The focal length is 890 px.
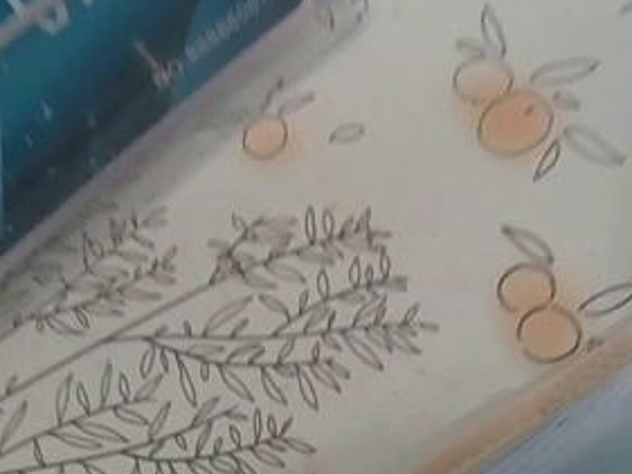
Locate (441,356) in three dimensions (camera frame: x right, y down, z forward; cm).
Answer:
(2.0, 1.9, 14.5)

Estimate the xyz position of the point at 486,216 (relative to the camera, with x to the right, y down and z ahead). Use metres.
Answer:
(0.028, -0.003, 0.152)

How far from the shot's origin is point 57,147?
0.14m

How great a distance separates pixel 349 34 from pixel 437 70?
0.058ft

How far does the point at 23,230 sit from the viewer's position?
14.8 centimetres

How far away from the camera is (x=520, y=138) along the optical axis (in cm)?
15.6

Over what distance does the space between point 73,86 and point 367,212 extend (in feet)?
0.18

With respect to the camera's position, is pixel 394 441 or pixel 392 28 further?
pixel 392 28

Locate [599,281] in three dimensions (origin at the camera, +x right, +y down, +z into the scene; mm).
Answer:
(45, 7, 146)

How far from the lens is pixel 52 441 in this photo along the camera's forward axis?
0.14m

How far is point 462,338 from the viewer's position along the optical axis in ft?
0.48

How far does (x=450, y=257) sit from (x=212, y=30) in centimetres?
5.6

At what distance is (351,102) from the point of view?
161mm

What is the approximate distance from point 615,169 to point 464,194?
0.081 feet

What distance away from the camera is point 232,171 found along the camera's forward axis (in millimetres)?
159

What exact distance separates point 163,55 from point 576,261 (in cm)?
7.6

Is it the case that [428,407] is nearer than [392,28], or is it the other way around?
[428,407]

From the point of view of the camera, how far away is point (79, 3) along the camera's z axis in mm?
139

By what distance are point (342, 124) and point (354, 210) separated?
0.054ft

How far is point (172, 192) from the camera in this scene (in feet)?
0.52
